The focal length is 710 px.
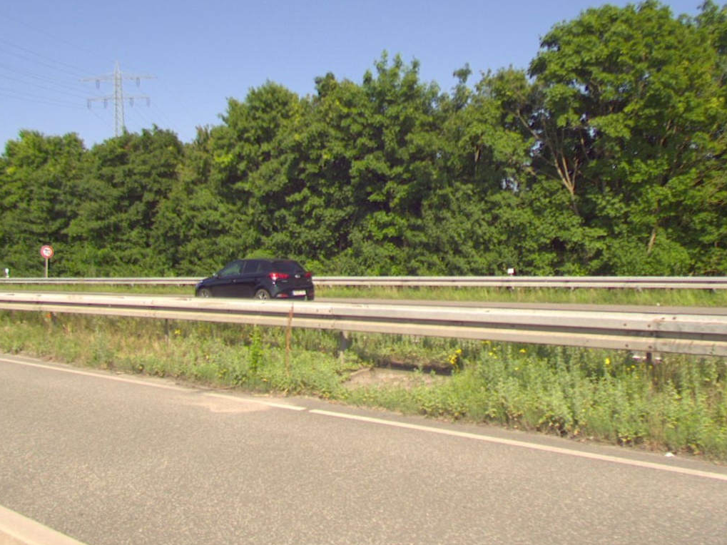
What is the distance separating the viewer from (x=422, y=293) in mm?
25230

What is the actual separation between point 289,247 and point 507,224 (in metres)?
11.0

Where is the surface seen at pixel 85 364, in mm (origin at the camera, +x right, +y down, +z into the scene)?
(-4315, 1383, 10929)

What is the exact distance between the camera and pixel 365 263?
31092 mm

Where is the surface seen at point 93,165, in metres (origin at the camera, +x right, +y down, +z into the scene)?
(-17.45, -6.72, 45.31)

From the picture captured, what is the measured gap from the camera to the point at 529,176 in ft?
94.5

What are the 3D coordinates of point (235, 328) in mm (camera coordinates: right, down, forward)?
(-2211, 935, 12244)

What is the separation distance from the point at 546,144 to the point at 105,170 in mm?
26622

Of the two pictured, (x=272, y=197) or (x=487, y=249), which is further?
(x=272, y=197)

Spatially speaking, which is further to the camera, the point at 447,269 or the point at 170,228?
the point at 170,228

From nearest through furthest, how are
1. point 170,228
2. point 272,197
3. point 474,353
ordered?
point 474,353
point 272,197
point 170,228

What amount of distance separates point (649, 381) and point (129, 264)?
3921cm

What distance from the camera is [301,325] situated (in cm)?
902

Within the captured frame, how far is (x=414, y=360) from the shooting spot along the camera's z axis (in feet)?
30.6

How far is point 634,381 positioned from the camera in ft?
22.8

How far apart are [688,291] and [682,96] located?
592cm

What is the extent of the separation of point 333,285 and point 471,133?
9911 millimetres

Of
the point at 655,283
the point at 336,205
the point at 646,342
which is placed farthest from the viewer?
the point at 336,205

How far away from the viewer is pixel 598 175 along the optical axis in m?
27.3

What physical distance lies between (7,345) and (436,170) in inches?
740

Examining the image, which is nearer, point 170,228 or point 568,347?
point 568,347

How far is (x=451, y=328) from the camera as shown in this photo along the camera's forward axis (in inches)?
318

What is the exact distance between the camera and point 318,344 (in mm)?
10498
